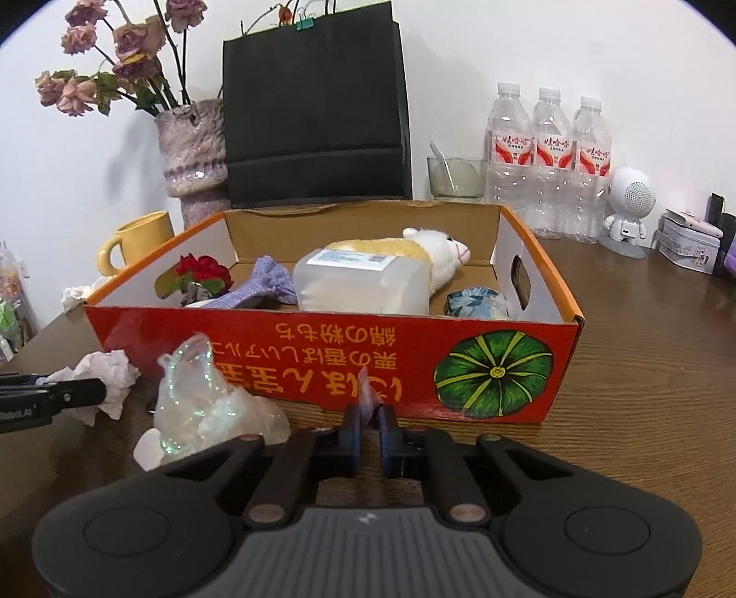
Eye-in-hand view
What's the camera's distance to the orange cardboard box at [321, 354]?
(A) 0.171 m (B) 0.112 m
(A) 0.171 m
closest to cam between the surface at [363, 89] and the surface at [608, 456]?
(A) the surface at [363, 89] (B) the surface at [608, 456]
(B) the surface at [608, 456]
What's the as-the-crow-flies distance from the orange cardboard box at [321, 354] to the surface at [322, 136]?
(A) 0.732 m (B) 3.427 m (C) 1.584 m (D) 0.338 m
(D) 0.338 m
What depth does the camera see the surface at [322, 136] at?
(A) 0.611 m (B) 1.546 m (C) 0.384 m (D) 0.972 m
(C) 0.384 m
